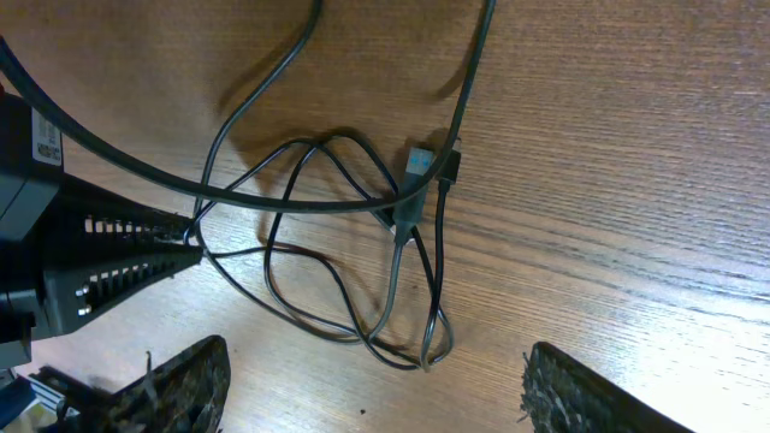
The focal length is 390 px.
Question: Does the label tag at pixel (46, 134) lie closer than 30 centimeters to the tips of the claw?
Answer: Yep

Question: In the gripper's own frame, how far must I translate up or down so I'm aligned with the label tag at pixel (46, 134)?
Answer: Up: 3.8 centimeters

